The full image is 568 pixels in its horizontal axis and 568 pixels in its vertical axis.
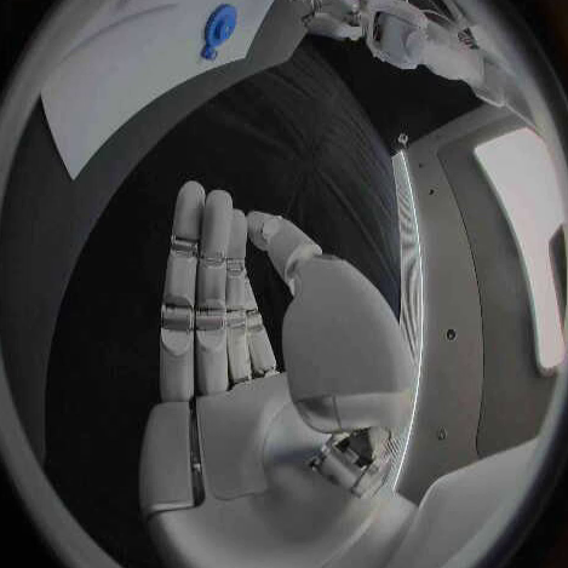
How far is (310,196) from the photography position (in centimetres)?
80.3

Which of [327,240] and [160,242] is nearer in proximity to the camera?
[160,242]

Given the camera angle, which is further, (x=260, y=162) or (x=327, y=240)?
(x=327, y=240)

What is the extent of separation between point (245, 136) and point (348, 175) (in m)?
0.78

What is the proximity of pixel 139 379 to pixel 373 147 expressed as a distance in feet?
7.59

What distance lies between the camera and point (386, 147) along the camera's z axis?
177.8cm

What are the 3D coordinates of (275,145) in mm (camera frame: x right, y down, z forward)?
(-38, -539, 691)

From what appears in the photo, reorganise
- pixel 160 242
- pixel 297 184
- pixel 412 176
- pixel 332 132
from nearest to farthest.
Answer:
pixel 160 242 → pixel 297 184 → pixel 332 132 → pixel 412 176

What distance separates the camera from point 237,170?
0.58 metres

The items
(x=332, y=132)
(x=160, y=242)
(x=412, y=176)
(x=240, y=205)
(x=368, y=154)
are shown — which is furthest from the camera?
(x=412, y=176)

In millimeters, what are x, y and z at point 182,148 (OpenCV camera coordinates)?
(-374, -403, 454)

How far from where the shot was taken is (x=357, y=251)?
103.3 cm

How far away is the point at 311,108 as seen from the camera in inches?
34.50

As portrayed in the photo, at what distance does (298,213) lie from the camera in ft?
2.46

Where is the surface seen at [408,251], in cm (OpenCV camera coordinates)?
(140.5, -28.8, 152.4)

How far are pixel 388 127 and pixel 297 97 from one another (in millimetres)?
1772

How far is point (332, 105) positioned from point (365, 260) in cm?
108.3

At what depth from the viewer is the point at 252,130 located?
62.3cm

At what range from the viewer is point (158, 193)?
40.9 centimetres

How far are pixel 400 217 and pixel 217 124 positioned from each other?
2.03 meters

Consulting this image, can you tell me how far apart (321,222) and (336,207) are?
17.5cm

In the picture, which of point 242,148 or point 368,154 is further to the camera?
point 368,154

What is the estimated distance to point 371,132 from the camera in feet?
4.84
